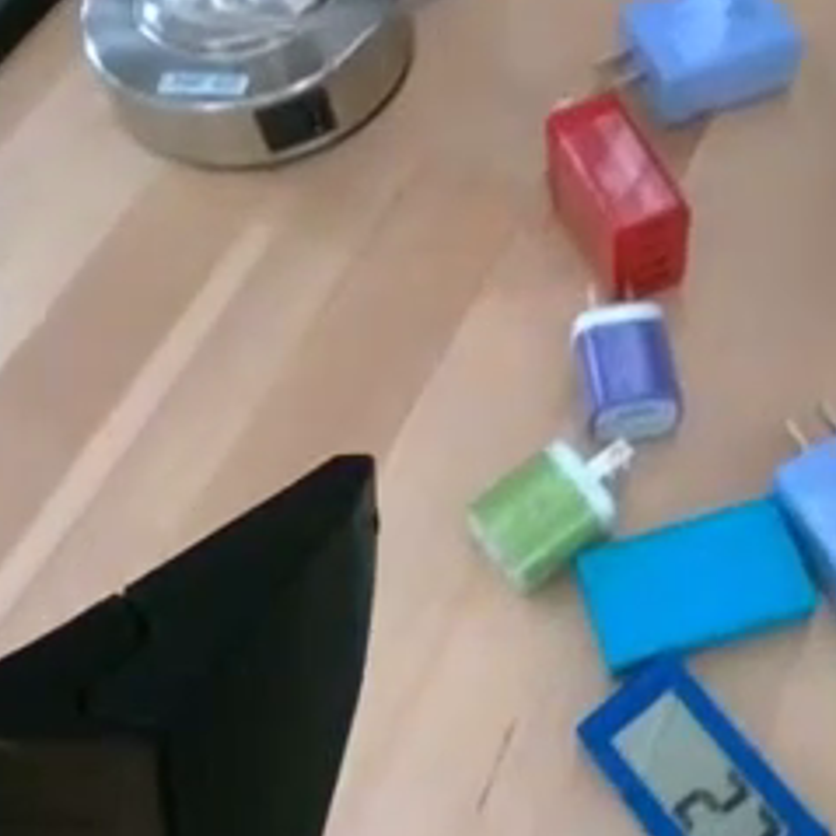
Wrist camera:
Ignore everything else; how wide is the green plug?
2.9 centimetres

For this image, determine the depth of the green plug.
32.4 centimetres

